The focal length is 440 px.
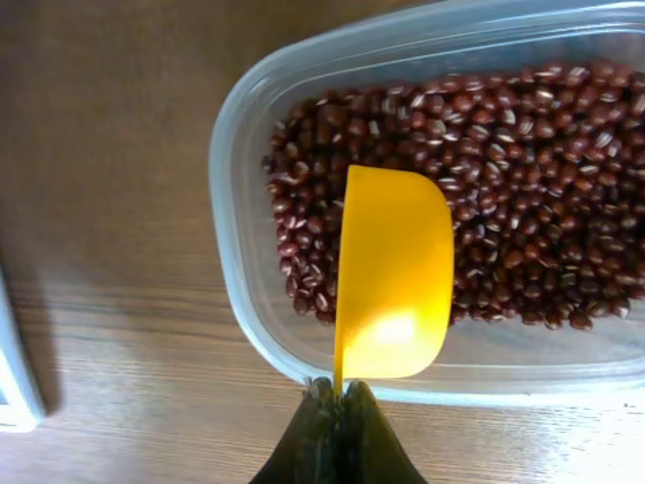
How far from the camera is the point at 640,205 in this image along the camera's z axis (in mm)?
142

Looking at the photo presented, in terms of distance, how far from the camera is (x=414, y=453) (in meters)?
0.23

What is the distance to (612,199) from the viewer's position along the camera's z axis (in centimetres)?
15.0

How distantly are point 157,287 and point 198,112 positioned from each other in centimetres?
10.2

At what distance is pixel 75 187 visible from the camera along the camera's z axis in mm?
257

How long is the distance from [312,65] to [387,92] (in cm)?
3.2

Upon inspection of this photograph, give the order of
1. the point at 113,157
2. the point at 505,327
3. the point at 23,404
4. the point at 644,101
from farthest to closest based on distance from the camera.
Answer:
the point at 23,404 → the point at 113,157 → the point at 505,327 → the point at 644,101

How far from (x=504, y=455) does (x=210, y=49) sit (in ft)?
0.82

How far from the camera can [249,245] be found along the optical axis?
0.507ft

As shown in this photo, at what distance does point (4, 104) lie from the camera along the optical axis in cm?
25.9

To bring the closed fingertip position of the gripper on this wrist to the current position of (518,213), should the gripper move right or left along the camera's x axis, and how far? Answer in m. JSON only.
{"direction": "right", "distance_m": 0.070}

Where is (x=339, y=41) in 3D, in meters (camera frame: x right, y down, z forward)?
(0.005, -0.058, 0.125)

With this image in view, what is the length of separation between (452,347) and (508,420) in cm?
4.7

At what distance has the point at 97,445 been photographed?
29.8cm

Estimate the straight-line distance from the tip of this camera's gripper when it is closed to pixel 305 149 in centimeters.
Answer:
9.4

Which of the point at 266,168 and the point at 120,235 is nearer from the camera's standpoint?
the point at 266,168

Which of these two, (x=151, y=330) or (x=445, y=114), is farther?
(x=151, y=330)

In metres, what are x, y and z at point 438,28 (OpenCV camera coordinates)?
(0.032, -0.058, 0.117)

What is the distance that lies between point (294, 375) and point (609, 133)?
13.4 centimetres

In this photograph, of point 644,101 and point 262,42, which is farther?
point 262,42

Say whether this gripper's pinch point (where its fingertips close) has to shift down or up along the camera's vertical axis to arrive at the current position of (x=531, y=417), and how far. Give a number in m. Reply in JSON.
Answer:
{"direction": "down", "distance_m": 0.052}

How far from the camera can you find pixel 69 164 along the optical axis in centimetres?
25.5

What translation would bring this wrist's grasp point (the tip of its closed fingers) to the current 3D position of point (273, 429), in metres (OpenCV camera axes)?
(-0.033, 0.074, 0.159)

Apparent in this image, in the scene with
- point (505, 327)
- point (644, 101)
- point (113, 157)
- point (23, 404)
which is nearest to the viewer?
point (644, 101)

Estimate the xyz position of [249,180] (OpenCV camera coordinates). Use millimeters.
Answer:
(-25, -21, 153)

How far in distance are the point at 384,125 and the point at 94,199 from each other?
7.22 inches

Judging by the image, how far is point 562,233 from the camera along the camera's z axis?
0.16 m
